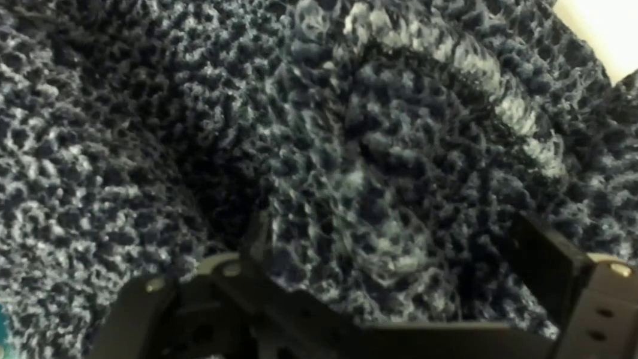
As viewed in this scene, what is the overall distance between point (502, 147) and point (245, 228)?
0.15 metres

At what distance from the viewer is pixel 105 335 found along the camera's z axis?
88 mm

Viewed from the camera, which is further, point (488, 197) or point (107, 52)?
point (107, 52)

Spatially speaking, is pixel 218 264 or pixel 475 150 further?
pixel 475 150

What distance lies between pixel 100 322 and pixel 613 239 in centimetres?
25.7

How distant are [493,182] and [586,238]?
0.05 metres

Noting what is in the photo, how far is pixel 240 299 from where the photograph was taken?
0.332ft

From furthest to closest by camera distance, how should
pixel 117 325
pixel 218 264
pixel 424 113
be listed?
pixel 424 113 > pixel 218 264 > pixel 117 325

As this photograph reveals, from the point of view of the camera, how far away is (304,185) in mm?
188

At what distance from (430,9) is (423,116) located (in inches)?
2.01

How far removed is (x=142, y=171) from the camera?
204 millimetres

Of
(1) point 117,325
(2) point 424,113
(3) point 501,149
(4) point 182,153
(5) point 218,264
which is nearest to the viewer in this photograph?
(1) point 117,325

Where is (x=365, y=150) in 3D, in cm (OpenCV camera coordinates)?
(1.9, -1.2, 18.5)

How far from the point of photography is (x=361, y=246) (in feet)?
0.59

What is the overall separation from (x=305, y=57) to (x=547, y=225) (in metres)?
0.11

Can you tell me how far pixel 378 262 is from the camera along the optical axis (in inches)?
7.12

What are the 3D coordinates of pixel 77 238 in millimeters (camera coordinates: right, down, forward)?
(-111, 27, 198)

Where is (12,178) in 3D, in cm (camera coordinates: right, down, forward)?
(-14.4, 0.0, 20.2)

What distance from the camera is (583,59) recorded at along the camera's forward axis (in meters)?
0.22

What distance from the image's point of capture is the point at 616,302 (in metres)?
0.10

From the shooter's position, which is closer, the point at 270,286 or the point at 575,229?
the point at 270,286

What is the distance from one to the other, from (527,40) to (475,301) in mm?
132

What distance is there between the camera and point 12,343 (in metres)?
0.24
